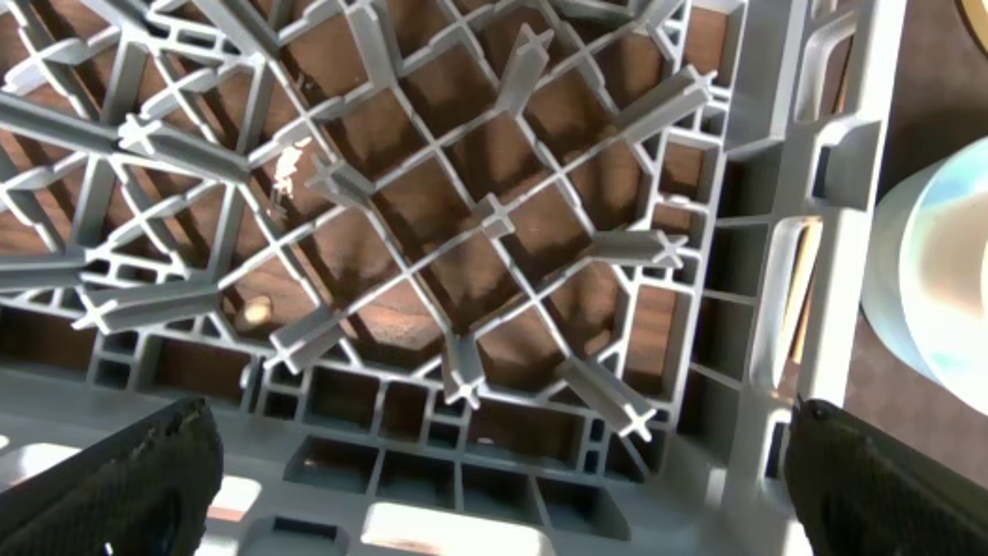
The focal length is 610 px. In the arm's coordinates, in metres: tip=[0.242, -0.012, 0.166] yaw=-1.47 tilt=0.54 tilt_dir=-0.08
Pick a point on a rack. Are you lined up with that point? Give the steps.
Rack: pixel (457, 218)
Where the gripper would land: (453, 325)
Offset right in the image ≈ 0.001 m
Offset up in the image ≈ 0.047 m
Image right, in the arm's axes = (cos(yaw), sin(yaw)) = (cos(-1.47), sin(-1.47)) = (0.101, -0.995)
Image up, in the arm's axes = (-sin(yaw), cos(yaw)) = (0.995, 0.101)
Move = offset right × image right + offset up × image up = 0.001 × (0.101, -0.995) + 0.047 × (0.995, 0.101) = (0.047, 0.004) m
Goal = tip + move = (0.242, -0.012) + (0.047, 0.004) = (0.289, -0.008) m
Distance to move = √(0.047² + 0.004²) = 0.047 m
Lined up (within 0.02 m)? 0.047 ≥ 0.02, so no
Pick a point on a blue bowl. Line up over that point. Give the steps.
Blue bowl: pixel (917, 284)
Where the gripper would land: (453, 325)
Offset right in the image ≈ 0.176 m
Offset up in the image ≈ 0.020 m
Image right, in the arm's axes = (cos(yaw), sin(yaw)) = (cos(-1.47), sin(-1.47)) = (0.101, -0.995)
Image up, in the arm's axes = (-sin(yaw), cos(yaw)) = (0.995, 0.101)
Move = offset right × image right + offset up × image up = 0.176 × (0.101, -0.995) + 0.020 × (0.995, 0.101) = (0.038, -0.173) m
Goal = tip + move = (0.242, -0.012) + (0.038, -0.173) = (0.280, -0.185) m
Distance to move = √(0.038² + (-0.173)²) = 0.177 m
Lined up before the move (within 0.02 m)? 0.177 ≥ 0.02, so no
